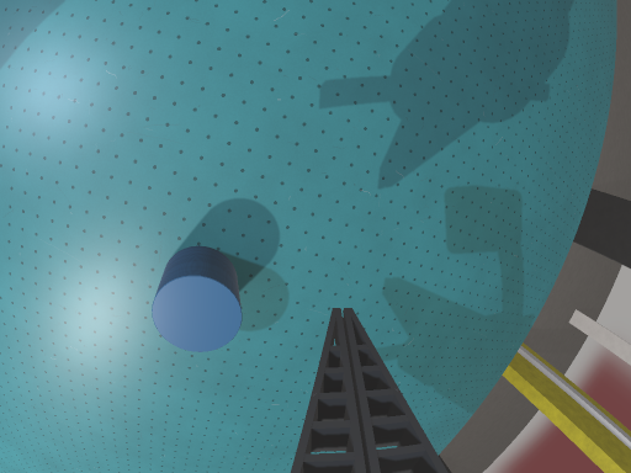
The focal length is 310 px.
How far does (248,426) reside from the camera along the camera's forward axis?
19.5cm

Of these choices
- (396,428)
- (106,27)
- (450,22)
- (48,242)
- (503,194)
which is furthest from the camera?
(503,194)

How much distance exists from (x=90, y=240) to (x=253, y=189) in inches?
3.46

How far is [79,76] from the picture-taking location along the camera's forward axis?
0.100 m

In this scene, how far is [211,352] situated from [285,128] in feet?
0.428

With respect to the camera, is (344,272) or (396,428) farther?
(344,272)

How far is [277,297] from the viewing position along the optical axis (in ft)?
0.544

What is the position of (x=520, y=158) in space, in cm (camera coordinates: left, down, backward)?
(-15.0, -5.7, -18.6)

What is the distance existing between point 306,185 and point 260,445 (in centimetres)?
20.5

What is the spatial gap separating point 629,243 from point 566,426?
1318mm

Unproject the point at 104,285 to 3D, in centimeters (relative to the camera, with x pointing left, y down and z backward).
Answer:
(11.1, 2.6, -13.5)

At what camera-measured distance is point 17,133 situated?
9.6cm

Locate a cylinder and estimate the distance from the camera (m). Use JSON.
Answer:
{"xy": [197, 301], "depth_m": 0.118}

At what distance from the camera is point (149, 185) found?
5.03 inches

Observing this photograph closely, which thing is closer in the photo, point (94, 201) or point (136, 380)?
point (94, 201)

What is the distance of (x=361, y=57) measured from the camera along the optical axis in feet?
0.444

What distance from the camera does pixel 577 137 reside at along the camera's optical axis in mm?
203

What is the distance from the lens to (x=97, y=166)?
4.60 inches
